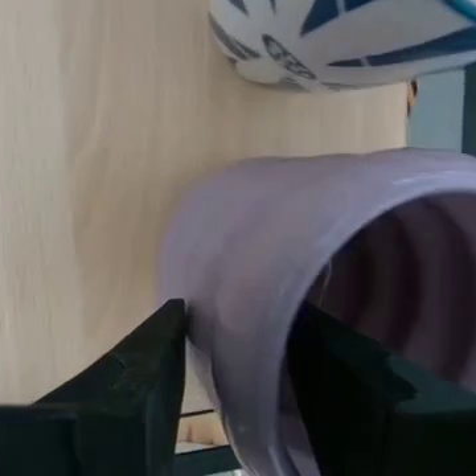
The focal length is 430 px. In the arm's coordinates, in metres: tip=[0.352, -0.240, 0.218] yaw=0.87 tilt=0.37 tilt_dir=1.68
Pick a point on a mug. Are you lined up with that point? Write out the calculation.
Mug: pixel (464, 270)
Where the gripper would land: (241, 312)
Offset right in the image ≈ 0.068 m
Offset up in the image ≈ 0.008 m
Image right, in the arm's axes = (cos(yaw), sin(yaw)) = (cos(0.87), sin(0.87)) = (0.645, 0.764)
Image up, in the arm's axes = (-sin(yaw), cos(yaw)) = (-0.764, 0.645)
Move = offset right * image right + offset up * image up = 0.068 * (0.645, 0.764) + 0.008 * (-0.764, 0.645) = (0.038, 0.057) m
New position = tip + move = (0.352, -0.240) + (0.038, 0.057) = (0.390, -0.183) m
Distance to move = sqrt(0.038^2 + 0.057^2) = 0.069 m
Lined up (within 0.02 m)? 0.069 >= 0.02, so no
